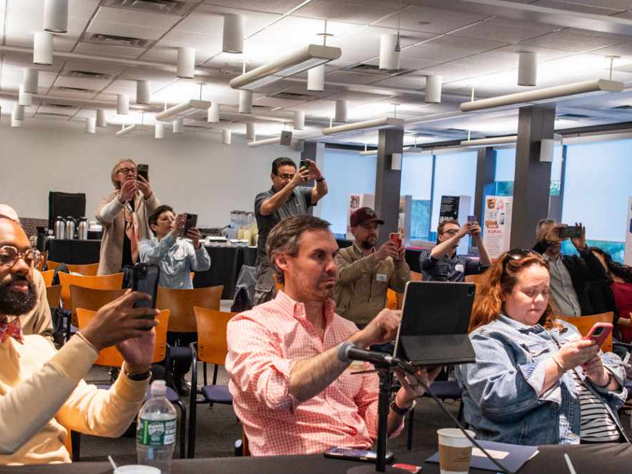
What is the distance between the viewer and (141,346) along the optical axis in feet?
6.38

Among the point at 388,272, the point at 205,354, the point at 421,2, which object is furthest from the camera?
the point at 421,2

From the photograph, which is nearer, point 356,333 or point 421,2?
point 356,333

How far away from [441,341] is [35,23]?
26.7ft

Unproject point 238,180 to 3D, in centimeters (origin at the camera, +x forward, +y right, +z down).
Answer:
(2182, -185, -136)

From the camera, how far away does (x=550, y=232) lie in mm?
6657

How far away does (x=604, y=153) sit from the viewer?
15884 mm

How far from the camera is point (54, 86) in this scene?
1381 cm

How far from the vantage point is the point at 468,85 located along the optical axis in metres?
11.5

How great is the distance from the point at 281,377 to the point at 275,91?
1055 centimetres

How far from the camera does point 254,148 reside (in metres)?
21.8

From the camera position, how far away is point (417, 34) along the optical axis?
8.53 m

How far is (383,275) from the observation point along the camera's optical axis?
5721mm

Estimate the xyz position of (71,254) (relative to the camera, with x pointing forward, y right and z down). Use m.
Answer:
(11.14, -2.96, 0.21)

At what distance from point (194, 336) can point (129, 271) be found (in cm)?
60

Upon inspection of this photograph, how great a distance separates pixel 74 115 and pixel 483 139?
26.7 ft

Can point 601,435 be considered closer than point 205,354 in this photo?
Yes

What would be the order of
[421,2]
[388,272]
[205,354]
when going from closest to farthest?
[205,354] < [388,272] < [421,2]

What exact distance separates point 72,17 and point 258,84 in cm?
196

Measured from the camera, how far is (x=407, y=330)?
2.03 metres

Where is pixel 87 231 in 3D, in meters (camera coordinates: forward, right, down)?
(12.87, -3.20, -0.07)

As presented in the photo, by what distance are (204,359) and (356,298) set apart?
140 cm

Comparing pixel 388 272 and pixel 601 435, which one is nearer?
pixel 601 435
